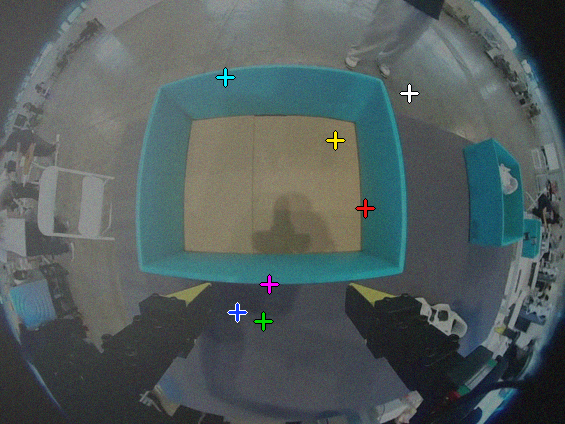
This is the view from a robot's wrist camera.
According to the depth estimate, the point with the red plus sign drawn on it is 324mm from the camera.
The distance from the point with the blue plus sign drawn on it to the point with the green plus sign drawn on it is 58mm.
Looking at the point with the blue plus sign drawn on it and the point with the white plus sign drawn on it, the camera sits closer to the point with the blue plus sign drawn on it.
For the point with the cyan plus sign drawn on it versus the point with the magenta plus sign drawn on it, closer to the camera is the point with the cyan plus sign drawn on it.
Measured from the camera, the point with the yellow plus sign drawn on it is 344mm away.
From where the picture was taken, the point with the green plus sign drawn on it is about 346mm away.
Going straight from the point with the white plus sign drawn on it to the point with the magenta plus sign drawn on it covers 1670mm.
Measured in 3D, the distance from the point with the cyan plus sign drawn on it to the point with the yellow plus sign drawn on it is 238mm.
